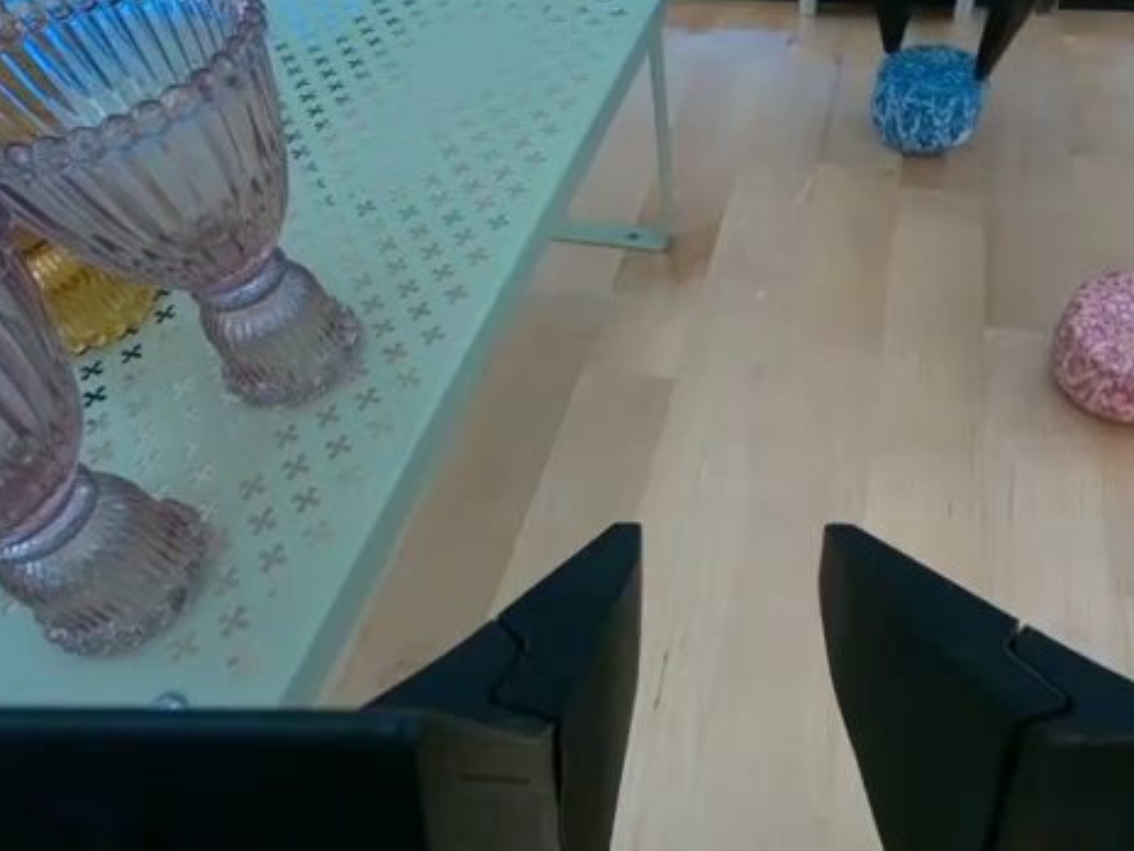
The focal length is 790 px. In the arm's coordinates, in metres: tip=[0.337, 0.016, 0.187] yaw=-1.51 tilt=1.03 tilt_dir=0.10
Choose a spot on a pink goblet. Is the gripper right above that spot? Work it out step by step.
Pink goblet: at (147, 135)
Where the gripper would land: (727, 847)
Error right in the picture ≈ -0.102 m
Error up in the picture ≈ 0.076 m
Picture right, in the arm's axes = (cos(yaw), sin(yaw)) = (cos(-1.51), sin(-1.51)) = (0.061, -0.998)
Picture up, in the arm's axes = (-sin(yaw), cos(yaw)) = (0.998, 0.061)
Move = error right * picture right + error up * picture up = -0.102 * (0.061, -0.998) + 0.076 * (0.998, 0.061) = (0.070, 0.106) m
New position = tip + move = (0.337, 0.016) + (0.070, 0.106) = (0.407, 0.122) m
Length of the move = sqrt(0.070^2 + 0.106^2) = 0.127 m
Lined up (within 0.02 m)? 0.127 >= 0.02, so no
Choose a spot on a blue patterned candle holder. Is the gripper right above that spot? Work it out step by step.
Blue patterned candle holder: at (927, 98)
Where the gripper would land: (727, 847)
Error right in the picture ≈ 0.132 m
Error up in the picture ≈ 0.363 m
Picture right, in the arm's axes = (cos(yaw), sin(yaw)) = (cos(-1.51), sin(-1.51)) = (0.061, -0.998)
Picture up, in the arm's axes = (-sin(yaw), cos(yaw)) = (0.998, 0.061)
Move = error right * picture right + error up * picture up = 0.132 * (0.061, -0.998) + 0.363 * (0.998, 0.061) = (0.370, -0.110) m
New position = tip + move = (0.337, 0.016) + (0.370, -0.110) = (0.707, -0.094) m
Length of the move = sqrt(0.370^2 + (-0.110)^2) = 0.386 m
Lined up (within 0.02 m)? 0.386 >= 0.02, so no
